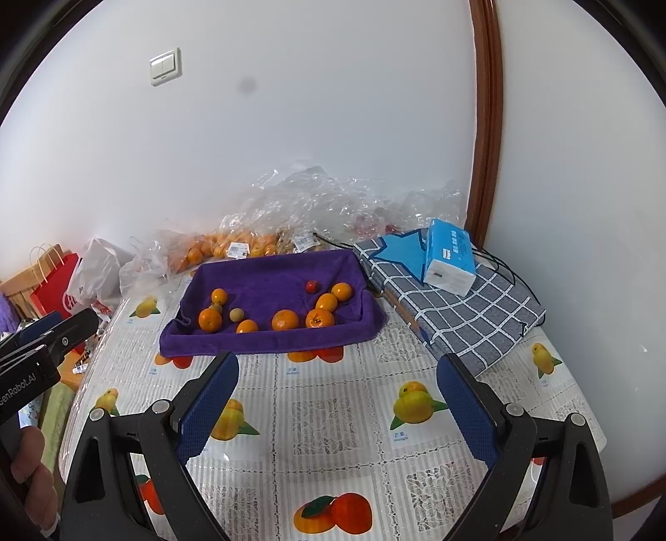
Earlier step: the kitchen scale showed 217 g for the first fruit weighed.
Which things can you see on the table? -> On the table are a purple cloth-lined tray with small fruits, clear plastic bags with orange fruit, a checked cloth item, a blue star shape and a blue and white box.
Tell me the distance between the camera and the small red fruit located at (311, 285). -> Roughly 45.2 cm from the viewpoint.
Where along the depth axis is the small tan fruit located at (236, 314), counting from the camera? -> It's about 40.4 cm away.
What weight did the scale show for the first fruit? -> The scale showed 217 g for the first fruit.
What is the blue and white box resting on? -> The blue and white box is resting on the dark checked cloth item on the right side of the table.
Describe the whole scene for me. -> A table with a fruit-print cover stands against pale walls, holding a purple cloth-lined tray of small fruits and a checked cloth item with a blue star shape and a blue box. Clear plastic bags, some holding orange fruit, lie behind the tray, and more bags are off to the left. Black gripper fingers with blue pads reach in from the bottom, and part of a person's hand shows at the left edge.
